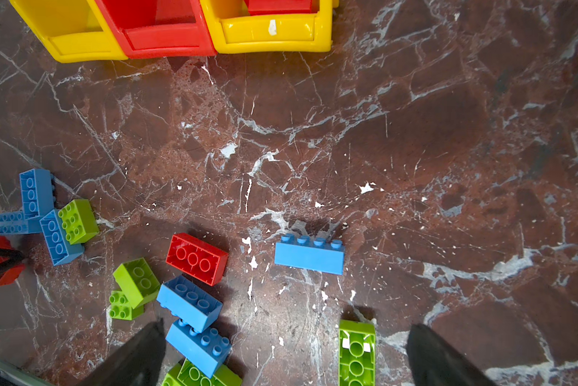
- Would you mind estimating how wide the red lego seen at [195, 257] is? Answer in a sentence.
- The span of the red lego seen at [195, 257] from edge to edge is 3.9 centimeters.
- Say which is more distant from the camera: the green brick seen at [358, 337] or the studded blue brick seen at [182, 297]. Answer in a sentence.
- For the green brick seen at [358, 337] versus the studded blue brick seen at [182, 297], the deeper object is the studded blue brick.
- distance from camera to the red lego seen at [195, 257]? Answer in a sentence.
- From the lens, the red lego seen at [195, 257] is about 27.9 centimeters away.
